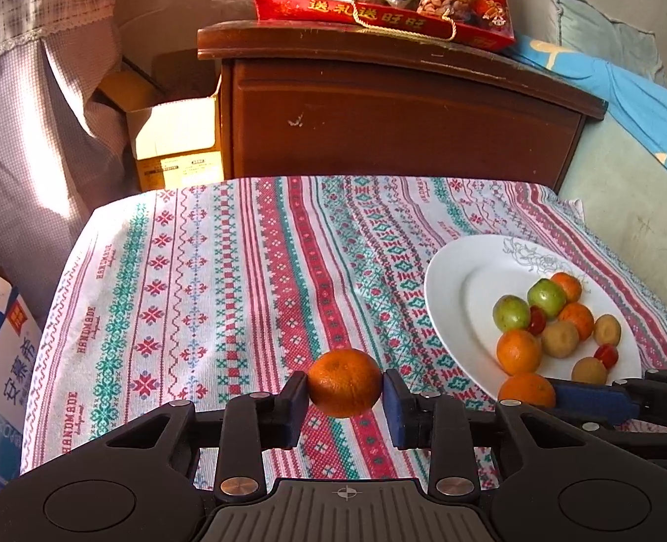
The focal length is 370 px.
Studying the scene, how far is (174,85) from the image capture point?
64.5 cm

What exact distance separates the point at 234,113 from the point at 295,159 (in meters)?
0.081

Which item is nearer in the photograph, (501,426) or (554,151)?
(501,426)

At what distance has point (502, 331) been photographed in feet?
0.796

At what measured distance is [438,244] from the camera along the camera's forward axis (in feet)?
1.061

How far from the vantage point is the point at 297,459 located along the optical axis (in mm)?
174

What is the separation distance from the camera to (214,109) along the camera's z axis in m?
0.432

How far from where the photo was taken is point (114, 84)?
0.432m

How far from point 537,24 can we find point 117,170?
80.5 cm

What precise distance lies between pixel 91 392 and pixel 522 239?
0.384 meters

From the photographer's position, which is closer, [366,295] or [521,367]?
[521,367]

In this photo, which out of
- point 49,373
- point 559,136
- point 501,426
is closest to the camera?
point 501,426

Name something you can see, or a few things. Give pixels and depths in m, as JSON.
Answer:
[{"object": "mandarin", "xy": [345, 383], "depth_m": 0.133}, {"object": "cloth-covered worktop", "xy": [200, 271], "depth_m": 0.275}]

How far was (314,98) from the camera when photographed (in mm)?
335

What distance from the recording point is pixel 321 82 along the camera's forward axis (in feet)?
1.062

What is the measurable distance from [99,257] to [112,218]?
0.182 ft

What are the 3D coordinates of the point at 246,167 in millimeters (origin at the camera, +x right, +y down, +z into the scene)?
(-92, -109, 370)

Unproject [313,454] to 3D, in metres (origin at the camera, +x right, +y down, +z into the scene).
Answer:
(-0.011, 0.097, 0.178)
